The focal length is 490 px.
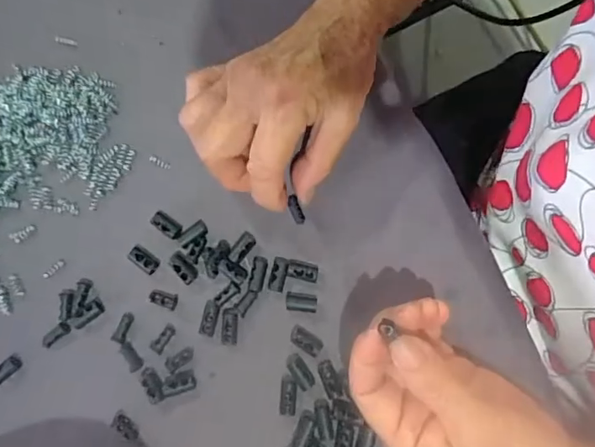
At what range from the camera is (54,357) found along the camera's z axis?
0.29 metres

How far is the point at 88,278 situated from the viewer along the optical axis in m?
0.30

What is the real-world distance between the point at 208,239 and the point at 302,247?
0.06 meters

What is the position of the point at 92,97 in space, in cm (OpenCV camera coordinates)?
(-13.1, -8.1, 31.3)

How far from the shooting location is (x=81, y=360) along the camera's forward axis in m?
0.29

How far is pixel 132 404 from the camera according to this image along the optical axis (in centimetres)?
28.7

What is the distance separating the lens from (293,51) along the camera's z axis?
0.824 feet

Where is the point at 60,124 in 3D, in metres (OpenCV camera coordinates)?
(-0.150, -0.063, 0.310)

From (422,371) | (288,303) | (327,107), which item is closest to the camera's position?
(422,371)

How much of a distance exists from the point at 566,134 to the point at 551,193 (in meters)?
0.03

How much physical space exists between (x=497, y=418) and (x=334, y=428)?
0.09 meters

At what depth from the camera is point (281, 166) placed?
10.21 inches

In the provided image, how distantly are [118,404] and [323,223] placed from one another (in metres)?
0.16

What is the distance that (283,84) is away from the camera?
0.24 m

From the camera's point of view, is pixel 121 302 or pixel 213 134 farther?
pixel 121 302

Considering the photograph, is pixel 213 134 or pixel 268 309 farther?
pixel 268 309

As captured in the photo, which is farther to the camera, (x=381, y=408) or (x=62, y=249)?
(x=62, y=249)

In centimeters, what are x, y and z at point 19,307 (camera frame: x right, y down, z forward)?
(-16.8, 5.1, 29.5)

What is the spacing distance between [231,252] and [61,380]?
0.12 m

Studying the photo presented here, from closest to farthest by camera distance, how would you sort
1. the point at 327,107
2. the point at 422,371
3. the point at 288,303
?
the point at 422,371
the point at 327,107
the point at 288,303

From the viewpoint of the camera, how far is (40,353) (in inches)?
11.48

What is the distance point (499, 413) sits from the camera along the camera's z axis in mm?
231

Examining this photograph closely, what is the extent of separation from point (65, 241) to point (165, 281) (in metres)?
0.07
